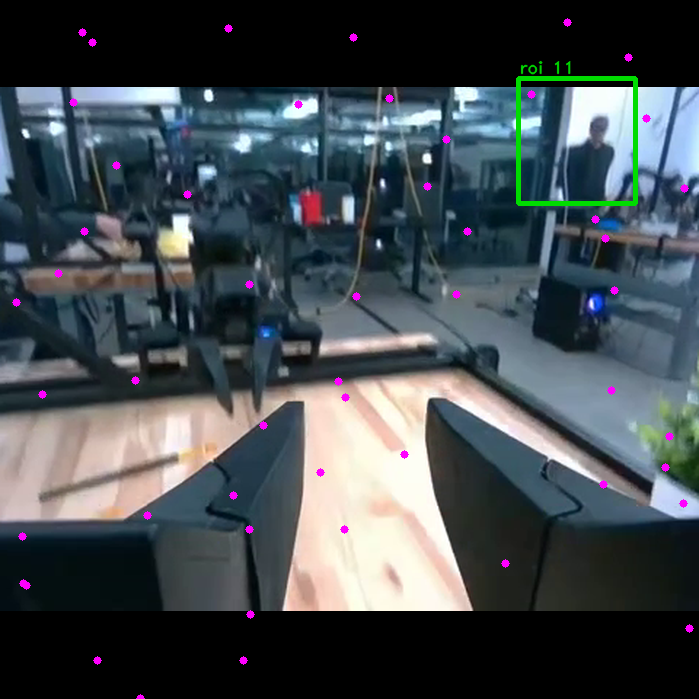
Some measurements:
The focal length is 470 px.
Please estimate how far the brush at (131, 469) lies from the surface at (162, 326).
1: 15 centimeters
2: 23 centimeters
1

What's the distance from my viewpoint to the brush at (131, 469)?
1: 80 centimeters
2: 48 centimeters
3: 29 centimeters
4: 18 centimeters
2

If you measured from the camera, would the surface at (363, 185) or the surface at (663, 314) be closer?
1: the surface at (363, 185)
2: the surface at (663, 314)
2

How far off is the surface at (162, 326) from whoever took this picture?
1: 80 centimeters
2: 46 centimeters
2

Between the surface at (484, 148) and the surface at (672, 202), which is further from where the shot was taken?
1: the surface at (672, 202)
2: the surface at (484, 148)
2

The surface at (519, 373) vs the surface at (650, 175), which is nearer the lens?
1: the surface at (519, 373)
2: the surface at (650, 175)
1

